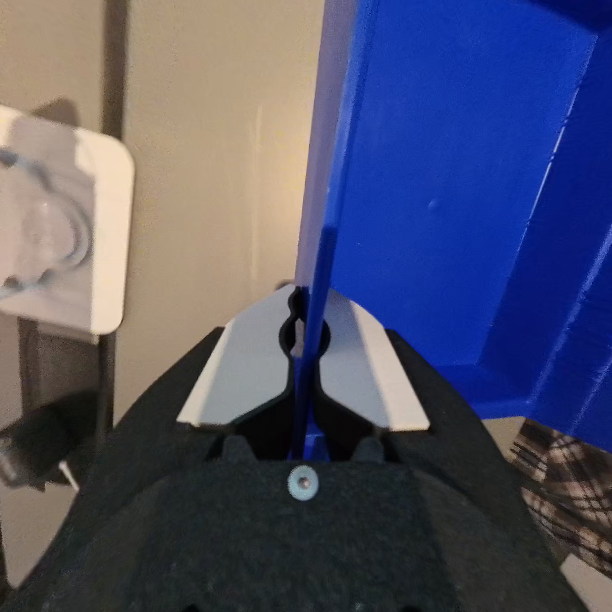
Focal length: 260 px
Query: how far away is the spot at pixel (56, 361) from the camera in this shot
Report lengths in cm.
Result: around 34.7 cm
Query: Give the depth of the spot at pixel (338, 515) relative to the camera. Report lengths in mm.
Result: around 45 mm
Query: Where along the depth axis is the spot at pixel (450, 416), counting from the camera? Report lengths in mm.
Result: around 66 mm
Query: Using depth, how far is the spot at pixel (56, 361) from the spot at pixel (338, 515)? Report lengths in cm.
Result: around 45.8 cm
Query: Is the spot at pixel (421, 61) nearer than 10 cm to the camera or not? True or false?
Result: false
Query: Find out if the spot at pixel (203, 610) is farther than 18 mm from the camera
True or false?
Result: true
